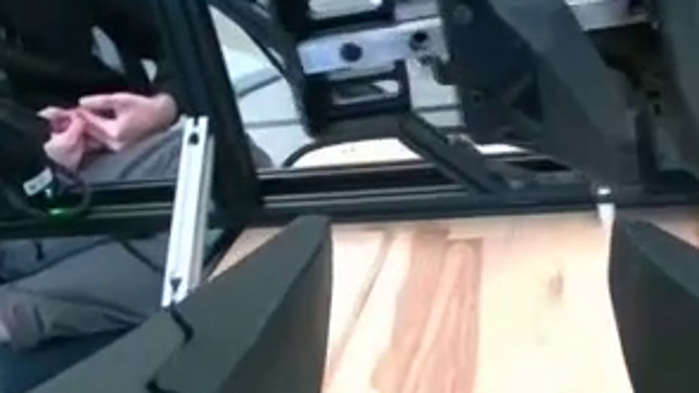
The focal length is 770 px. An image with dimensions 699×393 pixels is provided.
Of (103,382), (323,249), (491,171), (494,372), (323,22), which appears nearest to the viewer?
(103,382)

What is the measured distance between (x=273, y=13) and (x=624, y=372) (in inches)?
11.99

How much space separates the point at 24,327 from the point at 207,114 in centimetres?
66.9

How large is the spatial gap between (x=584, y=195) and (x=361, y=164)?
207mm

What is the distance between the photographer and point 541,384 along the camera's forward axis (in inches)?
16.85

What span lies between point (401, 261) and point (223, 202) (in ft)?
0.57

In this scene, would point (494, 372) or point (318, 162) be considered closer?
point (494, 372)

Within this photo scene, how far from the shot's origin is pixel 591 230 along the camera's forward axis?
544 mm

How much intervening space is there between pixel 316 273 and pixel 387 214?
1.750 feet

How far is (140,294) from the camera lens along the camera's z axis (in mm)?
1123

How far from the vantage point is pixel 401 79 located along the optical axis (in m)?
0.22

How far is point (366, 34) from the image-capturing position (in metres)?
0.21

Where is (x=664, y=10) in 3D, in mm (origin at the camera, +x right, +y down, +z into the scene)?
(67, -39, 155)

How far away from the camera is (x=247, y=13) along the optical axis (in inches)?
22.36

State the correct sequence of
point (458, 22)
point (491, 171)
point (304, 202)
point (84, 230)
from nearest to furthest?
point (458, 22) → point (491, 171) → point (304, 202) → point (84, 230)

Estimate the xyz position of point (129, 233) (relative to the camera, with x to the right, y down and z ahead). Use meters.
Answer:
(-0.195, 0.031, 0.706)

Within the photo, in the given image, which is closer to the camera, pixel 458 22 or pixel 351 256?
pixel 458 22

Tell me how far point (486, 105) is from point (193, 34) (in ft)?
1.41

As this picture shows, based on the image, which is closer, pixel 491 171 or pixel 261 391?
pixel 261 391

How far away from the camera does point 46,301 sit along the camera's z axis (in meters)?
1.14

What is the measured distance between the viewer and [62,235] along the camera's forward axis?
28.67 inches

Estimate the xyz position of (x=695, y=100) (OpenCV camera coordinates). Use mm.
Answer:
(66, -18, 141)

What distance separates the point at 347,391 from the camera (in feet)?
1.51
